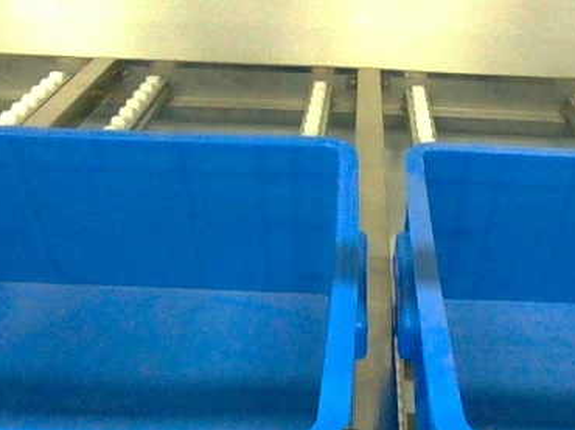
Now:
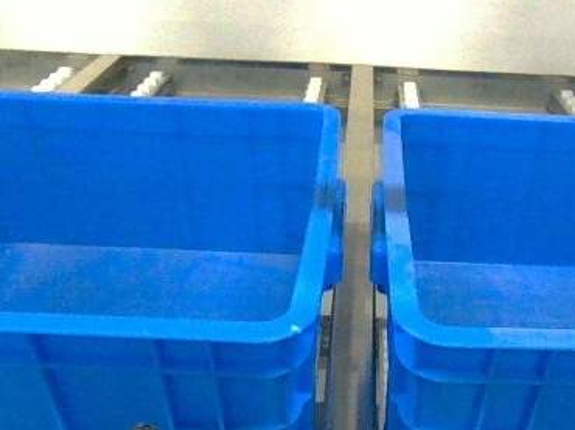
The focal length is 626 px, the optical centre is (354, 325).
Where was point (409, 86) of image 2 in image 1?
[417, 90]
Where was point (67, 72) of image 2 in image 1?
[59, 77]
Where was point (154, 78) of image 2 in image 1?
[151, 83]
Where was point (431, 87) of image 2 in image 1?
[440, 90]
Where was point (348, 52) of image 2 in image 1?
[353, 53]
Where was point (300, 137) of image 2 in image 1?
[314, 174]
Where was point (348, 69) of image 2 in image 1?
[354, 72]
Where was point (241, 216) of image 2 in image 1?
[249, 255]
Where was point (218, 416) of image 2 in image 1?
out of view
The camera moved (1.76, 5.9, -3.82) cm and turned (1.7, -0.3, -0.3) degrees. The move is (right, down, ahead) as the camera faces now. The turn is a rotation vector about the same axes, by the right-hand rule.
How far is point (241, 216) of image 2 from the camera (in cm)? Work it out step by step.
In image 1: (249, 255)
Lens distortion: small
With the camera's turn undone = (249, 255) rotated by (-1.7, 0.3, 0.3) degrees = (253, 273)
Parallax in y = 273 - 216 = 57 px
Pixels from centre = 273 - 325 = -52 px
Depth = (focal length · move down - pixels from centre · move ahead) / parallax = (626 · 5.9 - (-52) · (-3.82)) / 57 = (3693.4 - 198.64) / 57 = 3494.76 / 57 = 61.3 cm
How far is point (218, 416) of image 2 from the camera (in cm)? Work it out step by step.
In image 1: out of view, so can't triangulate
Depth by eye ≈ 34.1 cm
